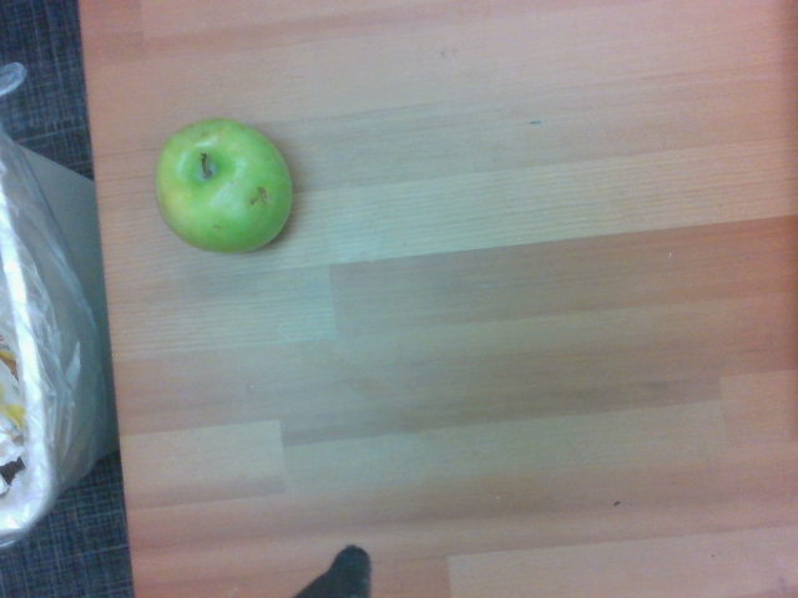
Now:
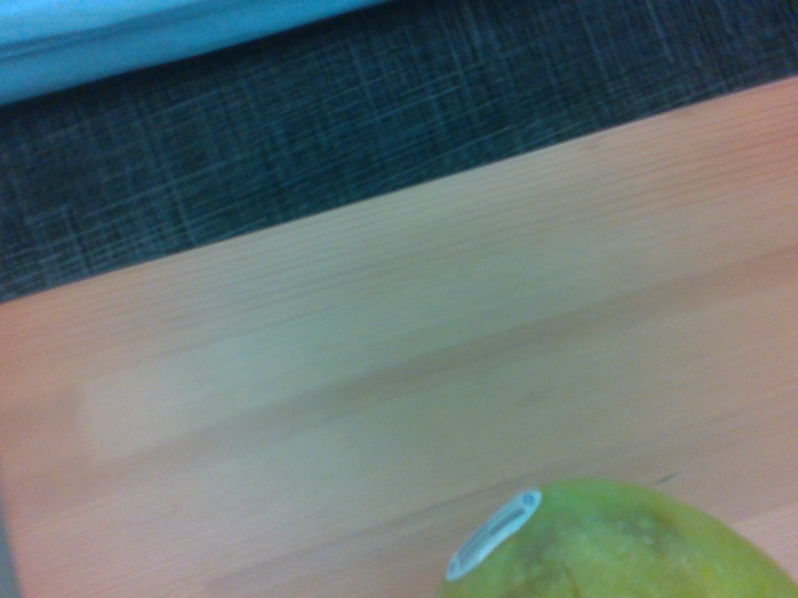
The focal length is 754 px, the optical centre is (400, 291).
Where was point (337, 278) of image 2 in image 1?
out of view
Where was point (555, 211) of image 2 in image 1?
out of view
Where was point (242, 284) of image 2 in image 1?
out of view
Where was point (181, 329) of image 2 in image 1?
out of view
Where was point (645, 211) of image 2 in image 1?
out of view
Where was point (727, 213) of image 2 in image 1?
out of view
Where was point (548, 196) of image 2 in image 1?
out of view
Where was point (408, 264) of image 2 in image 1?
out of view
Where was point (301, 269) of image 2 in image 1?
out of view
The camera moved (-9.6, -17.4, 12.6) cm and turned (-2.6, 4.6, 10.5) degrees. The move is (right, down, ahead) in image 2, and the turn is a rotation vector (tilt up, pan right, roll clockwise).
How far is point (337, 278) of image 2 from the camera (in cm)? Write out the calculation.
Same point in image 1: out of view, so can't triangulate
Estimated depth ≈ 28.4 cm
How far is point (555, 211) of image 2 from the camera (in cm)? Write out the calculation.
Same point in image 1: out of view, so can't triangulate
Estimated depth ≈ 28.7 cm
